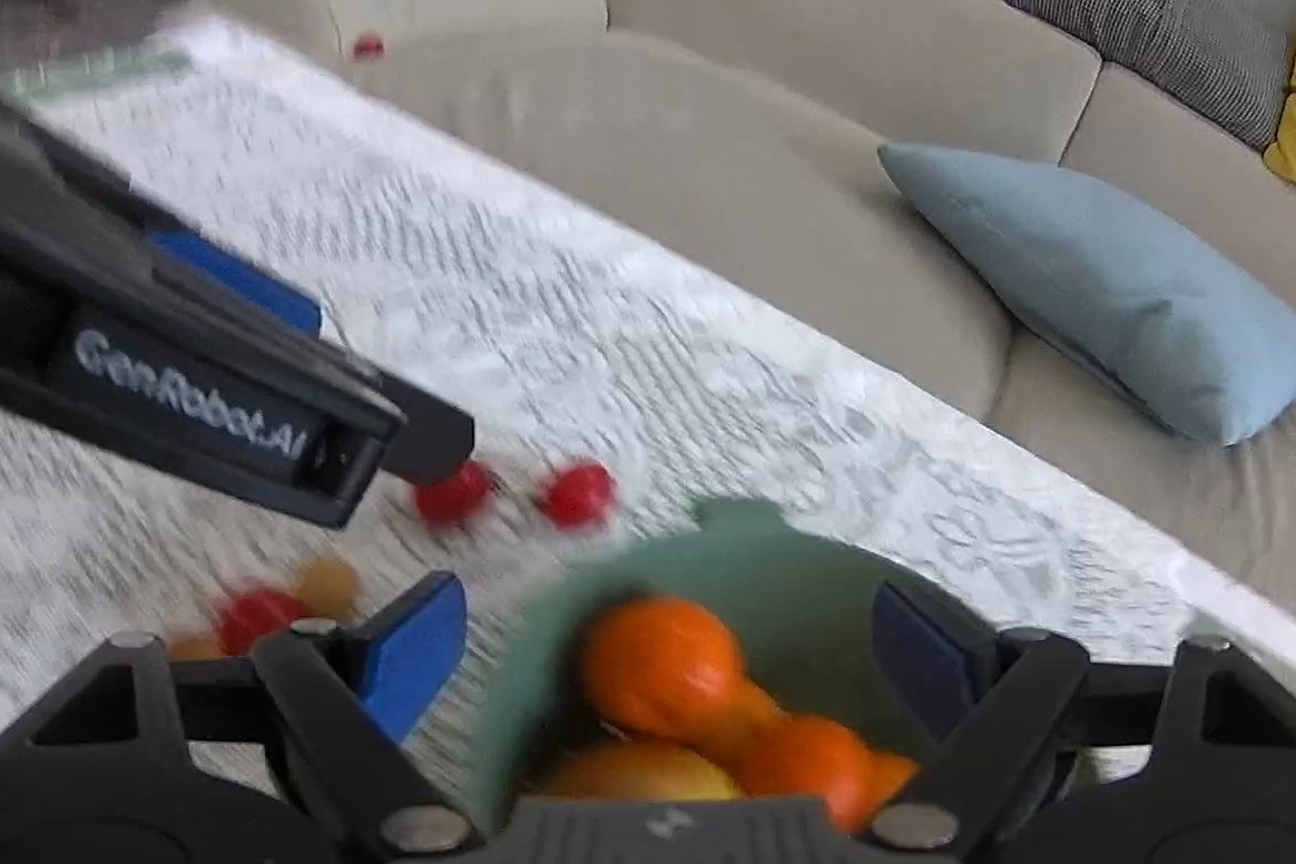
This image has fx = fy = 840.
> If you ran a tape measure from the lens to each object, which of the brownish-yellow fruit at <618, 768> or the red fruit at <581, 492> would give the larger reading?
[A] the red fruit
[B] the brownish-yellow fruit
[A]
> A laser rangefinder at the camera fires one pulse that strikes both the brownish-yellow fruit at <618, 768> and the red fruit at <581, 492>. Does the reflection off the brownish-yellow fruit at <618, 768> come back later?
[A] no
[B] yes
[A]
